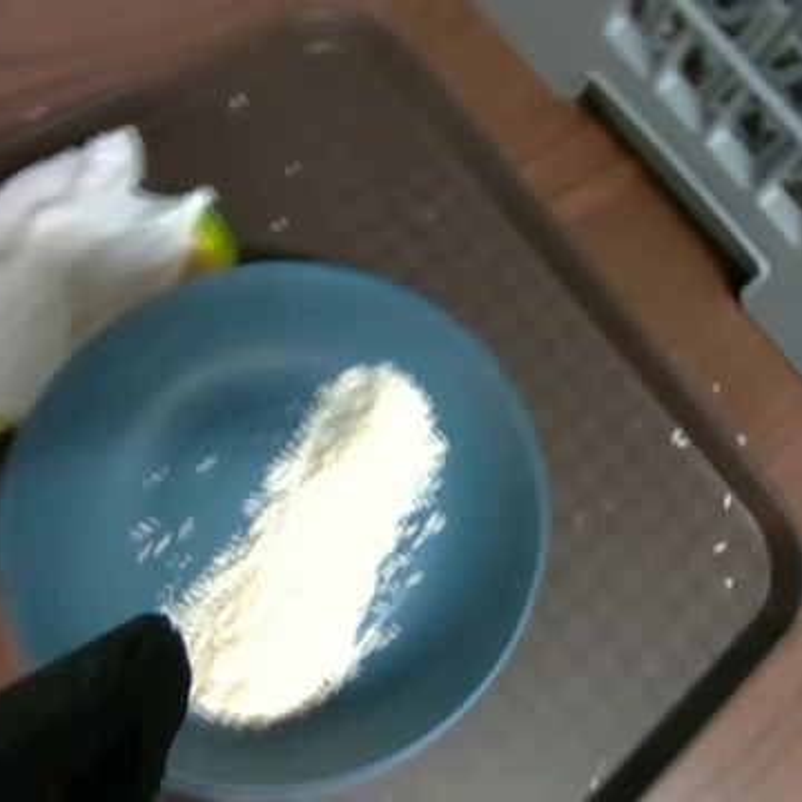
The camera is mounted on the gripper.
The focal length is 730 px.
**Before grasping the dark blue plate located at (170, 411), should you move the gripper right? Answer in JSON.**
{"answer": false}

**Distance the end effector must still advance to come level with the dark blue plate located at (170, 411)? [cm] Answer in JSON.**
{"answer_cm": 21}

